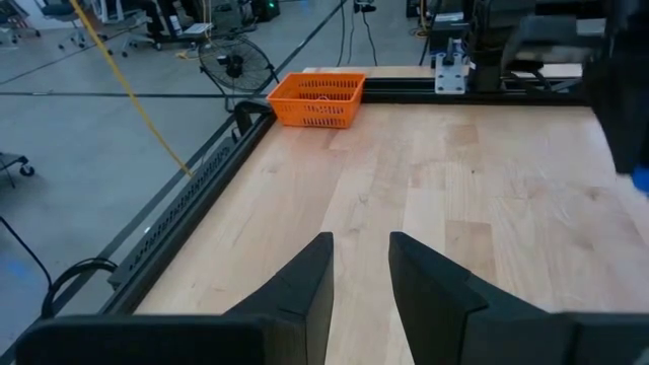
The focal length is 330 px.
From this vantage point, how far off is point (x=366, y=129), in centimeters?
54.8 centimeters

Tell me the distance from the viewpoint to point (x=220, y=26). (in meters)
4.331 meters

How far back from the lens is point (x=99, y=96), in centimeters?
333.3 centimeters

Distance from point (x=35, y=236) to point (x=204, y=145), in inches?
42.5 inches

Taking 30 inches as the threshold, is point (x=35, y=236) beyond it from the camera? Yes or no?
yes

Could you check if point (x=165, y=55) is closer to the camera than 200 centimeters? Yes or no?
no

